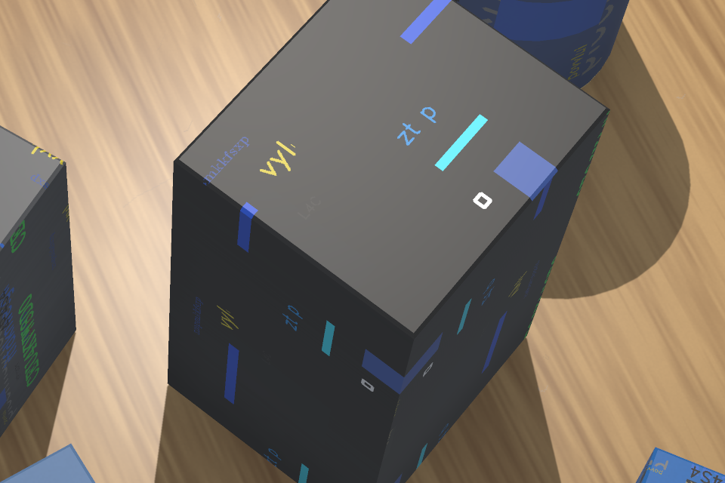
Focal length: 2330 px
Q1. Need depth of the box at (370, 234) from the camera. (Unit: metres) Number only.
A1. 0.494

Q2. Is the spot at (96, 356) less than 0.3 meters from the camera? (Y/N)
A2. N.

Q3. I'd like the distance from the camera to the spot at (340, 425). (Unit: metres) Number only.
A3. 0.550

Q4. Could you tell me how far apart the box at (370, 234) and the spot at (442, 33) really are in metres? Number only.
A4. 0.053

